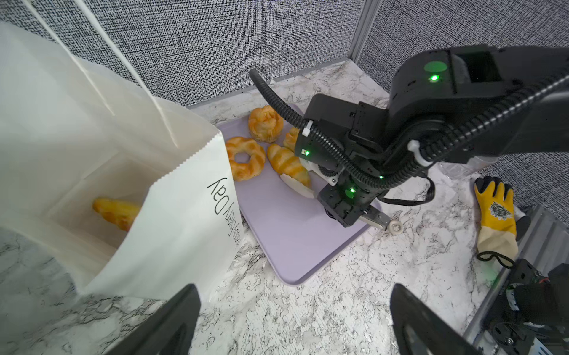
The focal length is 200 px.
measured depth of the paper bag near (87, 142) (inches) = 10.0
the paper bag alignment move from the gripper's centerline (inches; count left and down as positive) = [+10.3, -0.6]
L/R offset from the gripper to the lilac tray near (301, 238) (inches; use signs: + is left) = -0.8
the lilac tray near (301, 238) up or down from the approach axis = down
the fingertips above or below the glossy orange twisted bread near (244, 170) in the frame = below
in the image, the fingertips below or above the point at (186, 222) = below
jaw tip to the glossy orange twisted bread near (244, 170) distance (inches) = 13.5
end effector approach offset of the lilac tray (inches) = 9.4
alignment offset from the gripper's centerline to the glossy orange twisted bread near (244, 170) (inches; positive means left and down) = [+3.8, +3.1]
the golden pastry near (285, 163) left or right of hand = left
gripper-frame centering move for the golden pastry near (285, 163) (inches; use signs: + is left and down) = [+0.4, +2.7]
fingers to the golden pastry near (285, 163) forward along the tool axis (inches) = 13.1
